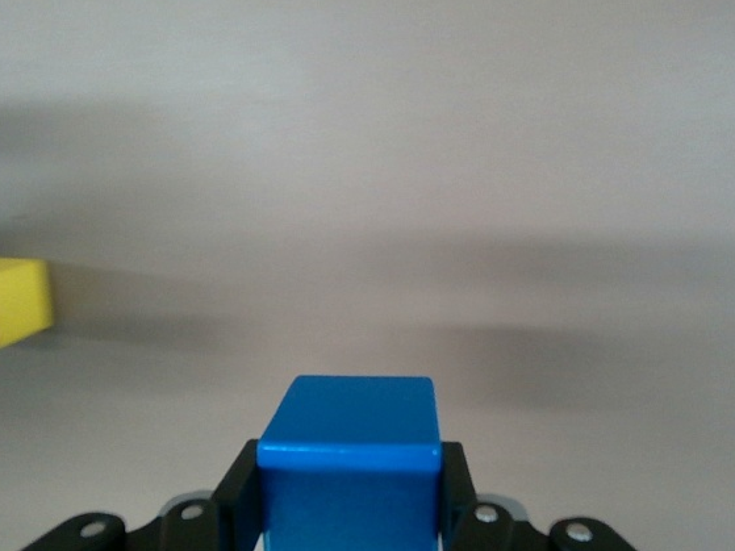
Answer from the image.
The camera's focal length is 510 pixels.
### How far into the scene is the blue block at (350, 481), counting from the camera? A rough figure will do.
The camera is 0.14 m from the blue block at (350, 481).

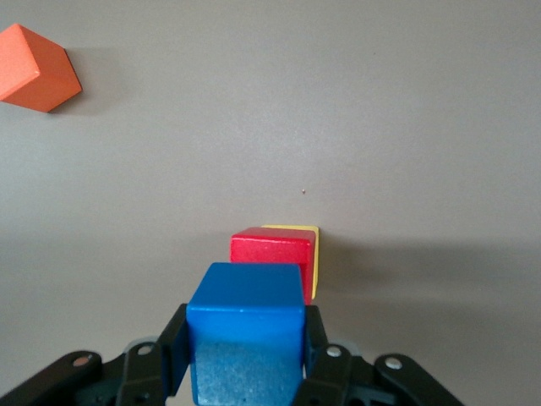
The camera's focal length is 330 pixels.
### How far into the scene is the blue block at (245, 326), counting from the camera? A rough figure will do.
The camera is 0.14 m from the blue block at (245, 326).

